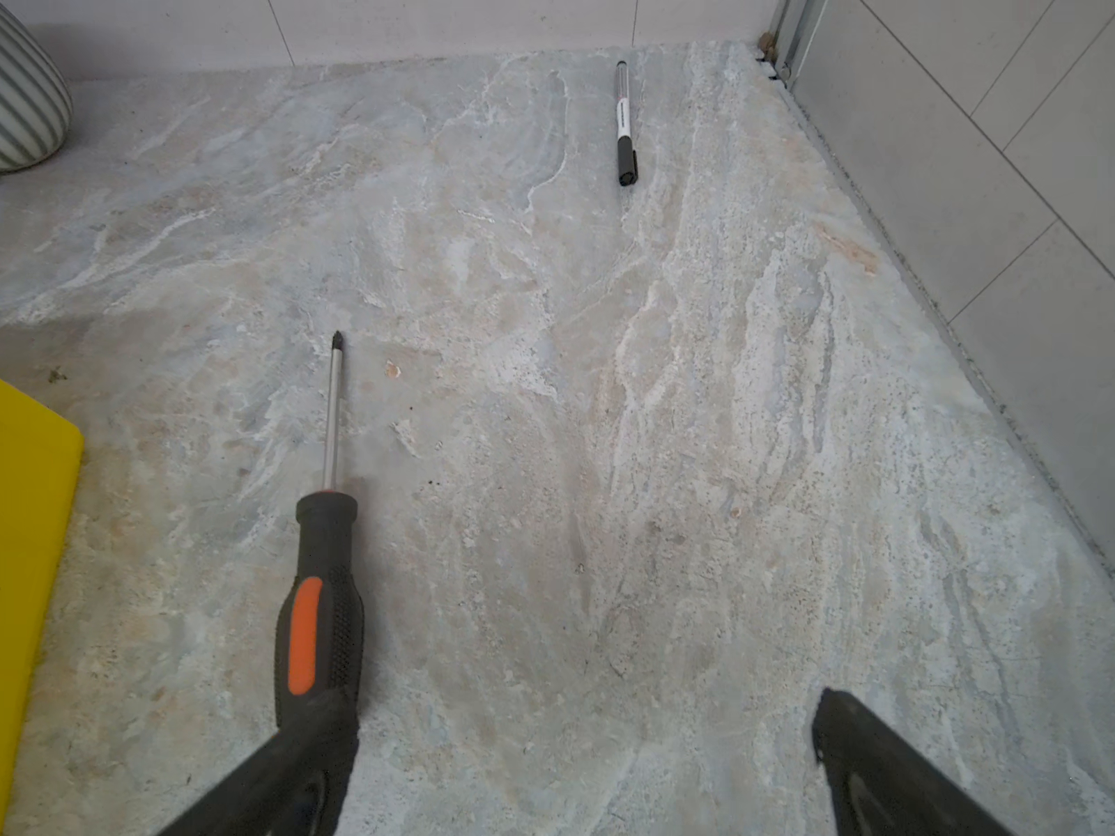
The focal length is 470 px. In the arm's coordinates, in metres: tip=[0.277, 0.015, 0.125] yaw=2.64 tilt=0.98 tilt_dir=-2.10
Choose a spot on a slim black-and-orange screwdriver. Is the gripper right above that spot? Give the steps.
Slim black-and-orange screwdriver: pixel (322, 579)
Where the gripper would land: (585, 706)
Offset right in the image ≈ -0.107 m
Offset up in the image ≈ 0.041 m
Image right, in the arm's axes = (cos(yaw), sin(yaw)) = (cos(2.64), sin(2.64)) = (-0.877, 0.481)
Image up, in the arm's axes = (-sin(yaw), cos(yaw)) = (-0.481, -0.877)
Move = offset right × image right + offset up × image up = -0.107 × (-0.877, 0.481) + 0.041 × (-0.481, -0.877) = (0.074, -0.087) m
Target = tip + move = (0.277, 0.015) + (0.074, -0.087) = (0.351, -0.072) m
Distance to move = √(0.074² + (-0.087)²) = 0.114 m
Lined up (within 0.02 m)? 0.114 ≥ 0.02, so no
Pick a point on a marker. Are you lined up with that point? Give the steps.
Marker: pixel (624, 122)
Where the gripper would land: (585, 706)
Offset right in the image ≈ 0.025 m
Offset up in the image ≈ 0.370 m
Image right, in the arm's axes = (cos(yaw), sin(yaw)) = (cos(2.64), sin(2.64)) = (-0.877, 0.481)
Image up, in the arm's axes = (-sin(yaw), cos(yaw)) = (-0.481, -0.877)
Move = offset right × image right + offset up × image up = 0.025 × (-0.877, 0.481) + 0.370 × (-0.481, -0.877) = (-0.200, -0.312) m
Target = tip + move = (0.277, 0.015) + (-0.200, -0.312) = (0.077, -0.297) m
Distance to move = √((-0.200)² + (-0.312)²) = 0.371 m
Lined up (within 0.02 m)? 0.371 ≥ 0.02, so no
